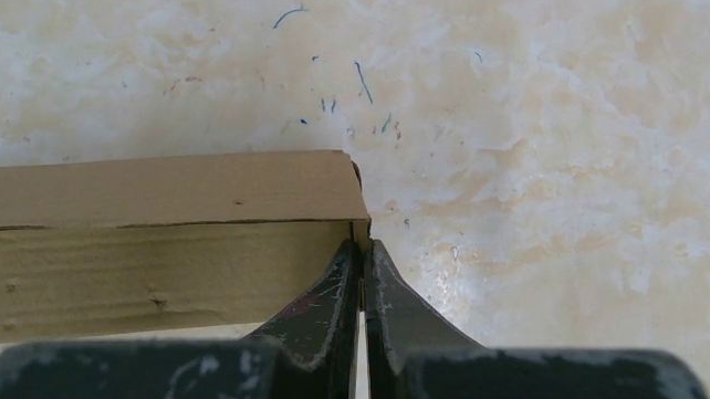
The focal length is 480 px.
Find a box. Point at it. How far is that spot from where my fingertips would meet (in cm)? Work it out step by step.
Where the fingertips would meet: at (363, 249), depth ≈ 14.9 cm
Box: at (68, 251), depth ≈ 14.6 cm
Forward = object depth - fingertip depth = 14.6 - 14.9 = -0.3 cm
Right of the fingertips ≈ -9.1 cm
Down from the fingertips ≈ 0.0 cm
Total distance = √(forward² + right² + down²) = √((-0.3)² + (-9.1)² + 0.0²) = 9.1 cm
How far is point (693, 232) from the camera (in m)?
0.268
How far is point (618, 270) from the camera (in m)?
0.262
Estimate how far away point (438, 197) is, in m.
0.257
